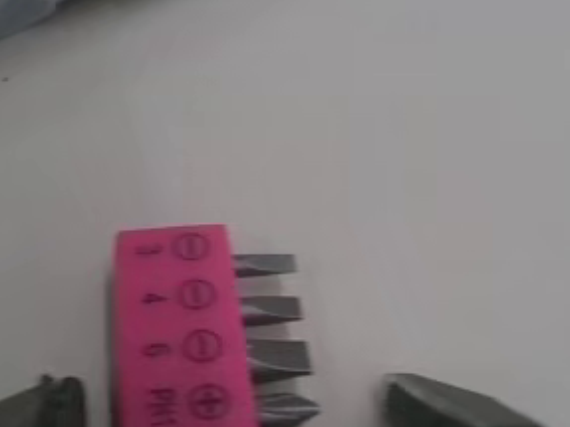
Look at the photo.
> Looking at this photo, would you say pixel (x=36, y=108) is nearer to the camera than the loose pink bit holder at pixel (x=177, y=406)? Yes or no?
No
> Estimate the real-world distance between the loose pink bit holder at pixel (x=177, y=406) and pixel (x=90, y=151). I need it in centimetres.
Close to 5.4cm.
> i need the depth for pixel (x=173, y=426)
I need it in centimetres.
I'd say 8.5cm.
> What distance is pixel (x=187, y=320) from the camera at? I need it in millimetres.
About 93mm.
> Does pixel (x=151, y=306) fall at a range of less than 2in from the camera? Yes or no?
No
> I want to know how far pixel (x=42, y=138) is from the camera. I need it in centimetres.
Estimated at 12.6cm.
